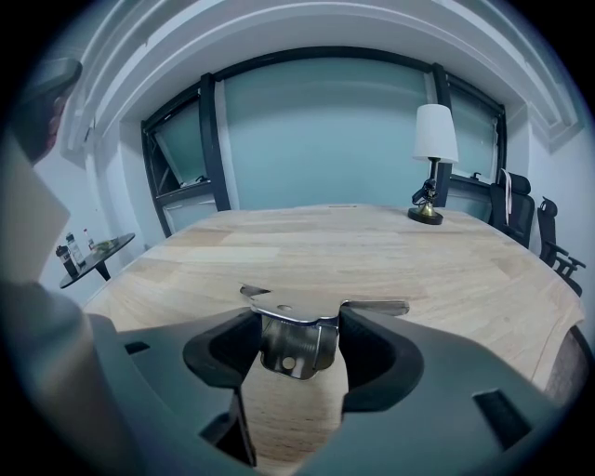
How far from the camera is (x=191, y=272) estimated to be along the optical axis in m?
0.237

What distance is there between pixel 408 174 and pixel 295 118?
86.7cm

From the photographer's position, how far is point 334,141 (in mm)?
789

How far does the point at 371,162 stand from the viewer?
2.657ft

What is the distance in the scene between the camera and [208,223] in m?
0.543

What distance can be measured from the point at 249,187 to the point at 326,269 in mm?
1001

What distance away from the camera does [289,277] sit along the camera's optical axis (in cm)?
21.5

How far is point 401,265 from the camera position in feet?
0.693

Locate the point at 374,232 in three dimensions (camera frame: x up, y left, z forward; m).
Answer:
(0.016, -0.192, 0.334)

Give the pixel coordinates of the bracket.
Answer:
(289, 353)

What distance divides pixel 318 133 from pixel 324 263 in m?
0.909

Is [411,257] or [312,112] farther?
[312,112]

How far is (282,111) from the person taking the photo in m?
0.733

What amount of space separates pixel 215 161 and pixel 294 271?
1085 millimetres

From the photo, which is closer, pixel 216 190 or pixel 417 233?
pixel 417 233

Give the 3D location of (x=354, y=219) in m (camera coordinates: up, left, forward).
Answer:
(0.062, -0.177, 0.428)

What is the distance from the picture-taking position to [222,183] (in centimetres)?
97.9

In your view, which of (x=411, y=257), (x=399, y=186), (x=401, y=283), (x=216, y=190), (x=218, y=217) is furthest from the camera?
(x=216, y=190)

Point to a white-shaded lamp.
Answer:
(432, 158)
